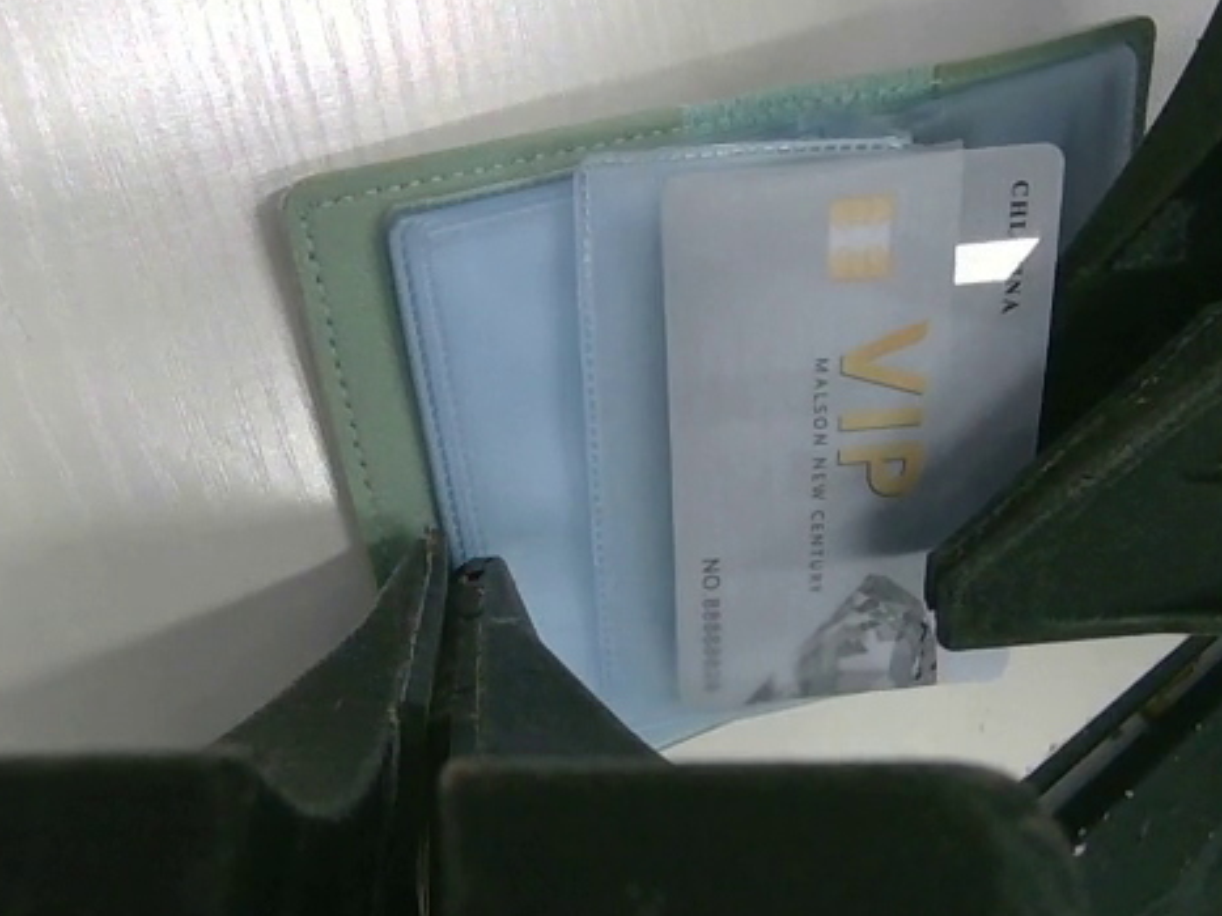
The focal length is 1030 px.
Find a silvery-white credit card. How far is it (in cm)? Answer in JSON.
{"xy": [856, 307], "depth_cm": 14.4}
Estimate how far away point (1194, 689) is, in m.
0.303
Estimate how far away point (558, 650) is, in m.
0.160
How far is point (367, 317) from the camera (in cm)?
14.0
